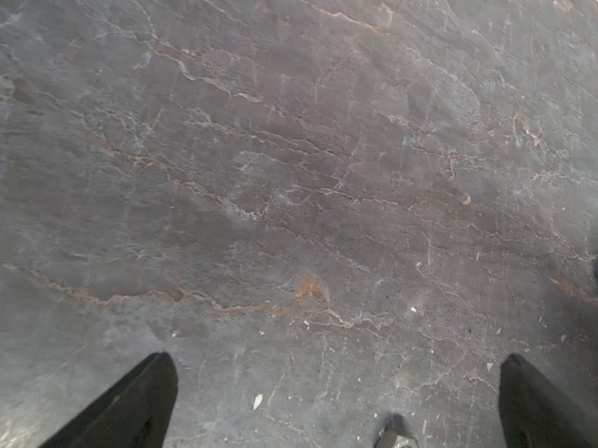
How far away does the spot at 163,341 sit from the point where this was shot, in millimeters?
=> About 170mm.
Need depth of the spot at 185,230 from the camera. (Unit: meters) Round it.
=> 0.18m.
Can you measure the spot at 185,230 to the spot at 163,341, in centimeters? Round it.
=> The distance is about 5cm.
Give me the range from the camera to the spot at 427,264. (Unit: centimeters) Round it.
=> About 22cm.
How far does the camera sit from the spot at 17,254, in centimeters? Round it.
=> Depth: 15cm.
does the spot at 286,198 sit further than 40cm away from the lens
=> No.
